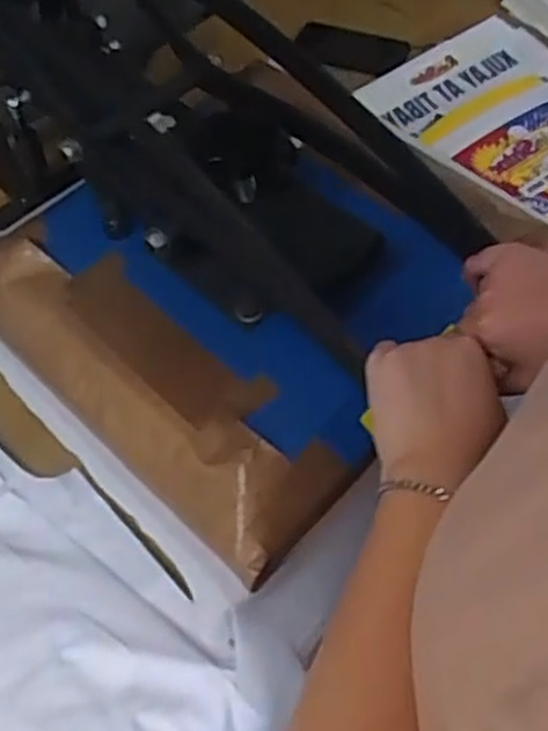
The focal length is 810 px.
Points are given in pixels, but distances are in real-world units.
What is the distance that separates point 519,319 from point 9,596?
50.4 cm

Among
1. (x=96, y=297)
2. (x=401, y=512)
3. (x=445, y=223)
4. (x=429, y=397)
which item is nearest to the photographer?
(x=401, y=512)

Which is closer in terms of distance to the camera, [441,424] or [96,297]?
[441,424]

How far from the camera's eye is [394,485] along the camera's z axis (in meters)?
0.450

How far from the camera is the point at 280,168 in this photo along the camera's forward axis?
66.6cm

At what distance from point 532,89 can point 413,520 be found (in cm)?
80.7

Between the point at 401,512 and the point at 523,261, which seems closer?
the point at 401,512

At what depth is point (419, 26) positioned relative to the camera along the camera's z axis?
1.219 metres

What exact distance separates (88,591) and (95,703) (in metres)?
0.096

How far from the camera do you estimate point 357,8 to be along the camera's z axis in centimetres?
117.9

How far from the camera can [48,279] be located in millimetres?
687

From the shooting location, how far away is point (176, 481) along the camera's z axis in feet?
1.957

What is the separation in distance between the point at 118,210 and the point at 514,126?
1.905 ft

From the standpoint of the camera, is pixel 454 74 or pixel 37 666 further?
pixel 454 74

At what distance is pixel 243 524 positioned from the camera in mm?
571

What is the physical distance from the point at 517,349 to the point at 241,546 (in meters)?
0.226

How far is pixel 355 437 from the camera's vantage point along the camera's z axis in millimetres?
592

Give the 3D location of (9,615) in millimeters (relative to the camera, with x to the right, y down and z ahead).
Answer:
(-215, 203, 739)

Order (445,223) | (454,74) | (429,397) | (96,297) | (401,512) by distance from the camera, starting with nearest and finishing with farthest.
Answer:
(401,512) < (429,397) < (445,223) < (96,297) < (454,74)

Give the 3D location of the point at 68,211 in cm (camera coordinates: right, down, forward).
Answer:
(-18.6, -14.3, 75.5)

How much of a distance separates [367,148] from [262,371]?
0.183 meters

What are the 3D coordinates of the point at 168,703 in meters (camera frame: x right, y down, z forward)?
(-0.077, 0.254, 0.675)

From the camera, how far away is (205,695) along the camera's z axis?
675 mm
